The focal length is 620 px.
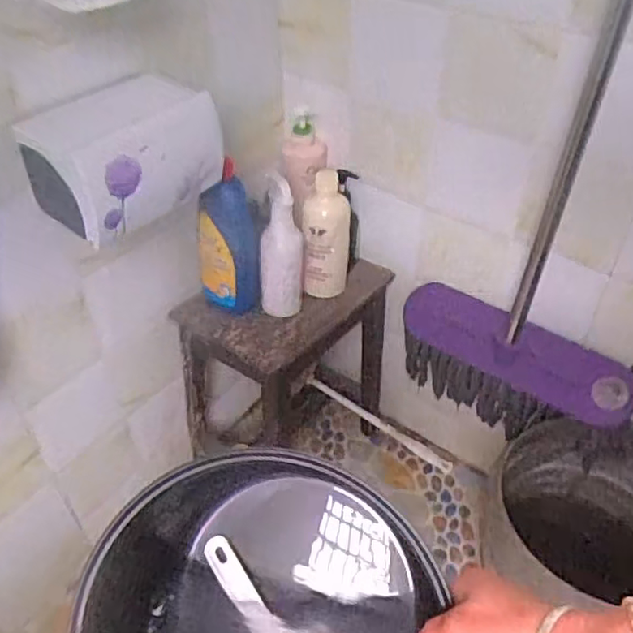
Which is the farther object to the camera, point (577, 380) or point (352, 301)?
point (352, 301)

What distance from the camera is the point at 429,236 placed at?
1042 mm

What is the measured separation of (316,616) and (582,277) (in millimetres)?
643

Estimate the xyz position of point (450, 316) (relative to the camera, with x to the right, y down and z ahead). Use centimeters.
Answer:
(23.6, -0.1, 109.2)

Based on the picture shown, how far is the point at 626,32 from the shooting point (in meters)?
0.751

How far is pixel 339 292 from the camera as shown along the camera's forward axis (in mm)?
1080

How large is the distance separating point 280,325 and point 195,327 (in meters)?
0.147

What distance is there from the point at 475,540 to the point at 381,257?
1.866ft

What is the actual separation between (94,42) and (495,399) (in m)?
0.801

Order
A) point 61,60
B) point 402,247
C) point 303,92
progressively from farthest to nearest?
point 402,247, point 303,92, point 61,60

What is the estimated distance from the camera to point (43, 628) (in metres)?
1.081

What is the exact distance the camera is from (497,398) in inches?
41.34

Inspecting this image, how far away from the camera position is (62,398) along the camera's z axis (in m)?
0.950

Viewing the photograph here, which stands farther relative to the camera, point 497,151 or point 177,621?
point 497,151

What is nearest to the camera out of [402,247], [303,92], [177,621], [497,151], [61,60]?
[177,621]

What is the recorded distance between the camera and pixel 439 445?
4.397 ft

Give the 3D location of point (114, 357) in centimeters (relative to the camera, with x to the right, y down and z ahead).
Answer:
(-32.9, 6.7, 101.3)

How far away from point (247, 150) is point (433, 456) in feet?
2.414

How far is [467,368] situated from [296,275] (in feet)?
1.106

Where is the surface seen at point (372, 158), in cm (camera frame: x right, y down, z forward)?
(8.9, -24.9, 97.9)

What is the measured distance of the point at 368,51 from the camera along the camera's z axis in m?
0.845

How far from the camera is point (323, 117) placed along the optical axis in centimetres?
102.8

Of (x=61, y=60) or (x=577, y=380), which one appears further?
(x=577, y=380)
